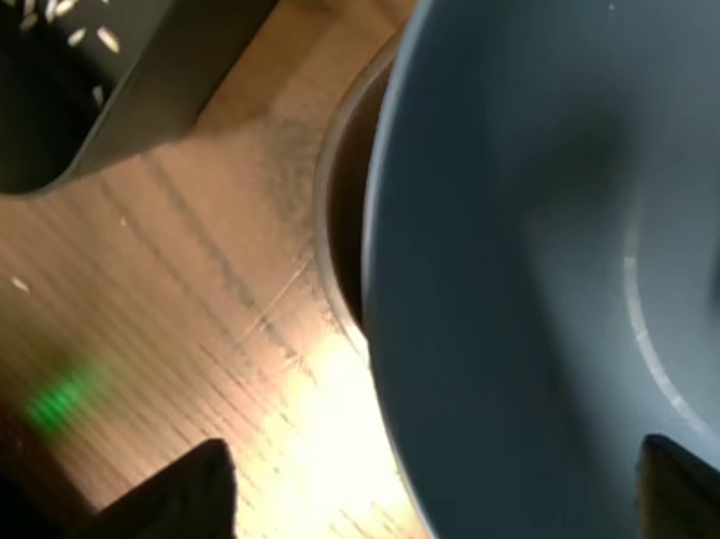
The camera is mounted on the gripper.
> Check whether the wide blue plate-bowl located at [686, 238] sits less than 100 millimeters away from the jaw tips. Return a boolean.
true
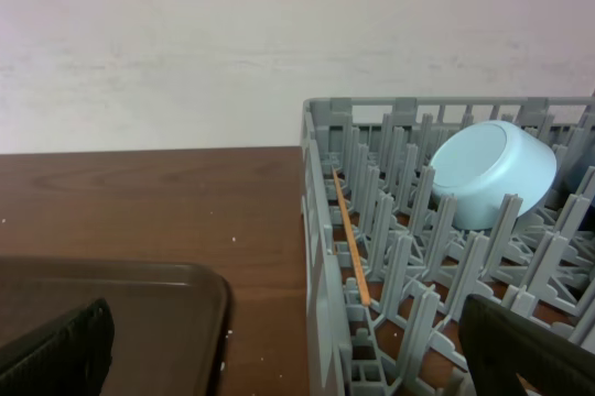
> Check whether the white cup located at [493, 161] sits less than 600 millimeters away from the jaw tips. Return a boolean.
true
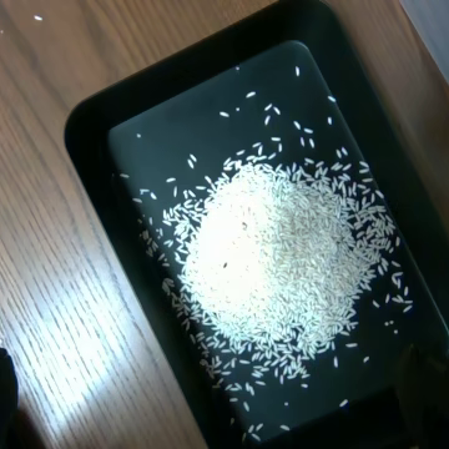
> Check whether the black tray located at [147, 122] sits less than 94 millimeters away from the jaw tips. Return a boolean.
false
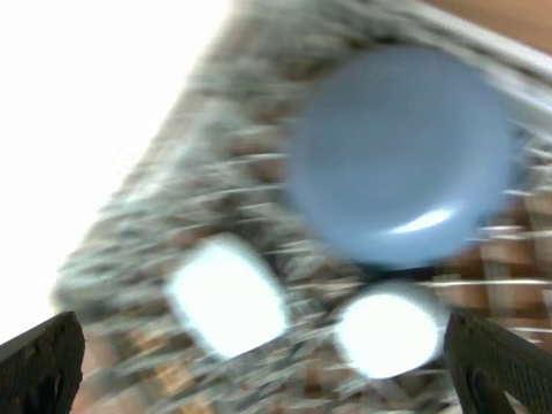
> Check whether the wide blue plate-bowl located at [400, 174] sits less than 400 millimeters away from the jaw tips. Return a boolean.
true
